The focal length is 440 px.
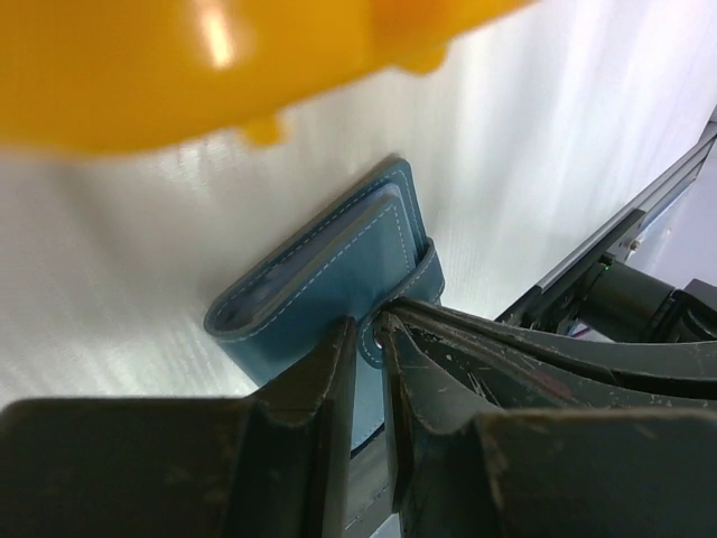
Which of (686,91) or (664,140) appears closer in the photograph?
(686,91)

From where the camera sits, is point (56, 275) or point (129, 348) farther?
point (129, 348)

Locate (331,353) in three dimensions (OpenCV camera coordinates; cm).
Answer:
(-0.8, 2.0, 10.6)

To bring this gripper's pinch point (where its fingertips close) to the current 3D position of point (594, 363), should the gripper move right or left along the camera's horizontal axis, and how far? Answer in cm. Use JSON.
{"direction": "right", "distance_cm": 7.1}

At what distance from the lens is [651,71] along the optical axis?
10.97 inches

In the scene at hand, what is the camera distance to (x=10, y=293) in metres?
0.087

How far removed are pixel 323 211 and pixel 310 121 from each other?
1.14 inches

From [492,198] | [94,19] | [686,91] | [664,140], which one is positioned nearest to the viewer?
[94,19]

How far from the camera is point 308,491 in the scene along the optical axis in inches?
2.34

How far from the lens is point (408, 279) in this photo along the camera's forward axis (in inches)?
6.25

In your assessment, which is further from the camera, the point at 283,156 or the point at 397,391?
the point at 283,156

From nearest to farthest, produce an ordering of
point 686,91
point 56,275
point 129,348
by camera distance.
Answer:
point 56,275 → point 129,348 → point 686,91

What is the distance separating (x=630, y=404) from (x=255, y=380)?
10.8 cm

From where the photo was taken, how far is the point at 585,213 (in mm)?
325

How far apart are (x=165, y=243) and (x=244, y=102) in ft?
0.127

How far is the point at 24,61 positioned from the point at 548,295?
1.103 ft

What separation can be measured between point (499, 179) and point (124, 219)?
0.164 m

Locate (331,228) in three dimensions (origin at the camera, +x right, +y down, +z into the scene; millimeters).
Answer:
(-10, -13, 135)

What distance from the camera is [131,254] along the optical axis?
101mm

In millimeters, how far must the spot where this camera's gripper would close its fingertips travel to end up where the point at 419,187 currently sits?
57

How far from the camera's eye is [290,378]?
0.091 m

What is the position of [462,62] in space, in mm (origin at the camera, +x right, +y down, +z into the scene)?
(33, -71, 148)

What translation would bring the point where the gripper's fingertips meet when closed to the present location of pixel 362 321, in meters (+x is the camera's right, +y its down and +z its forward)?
(-0.002, -0.001, 0.004)

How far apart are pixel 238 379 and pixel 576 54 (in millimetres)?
204

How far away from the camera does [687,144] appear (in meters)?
0.454

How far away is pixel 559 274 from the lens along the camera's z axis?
344 mm

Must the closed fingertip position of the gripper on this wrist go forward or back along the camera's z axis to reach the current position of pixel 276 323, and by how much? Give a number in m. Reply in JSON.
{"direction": "back", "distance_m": 0.026}
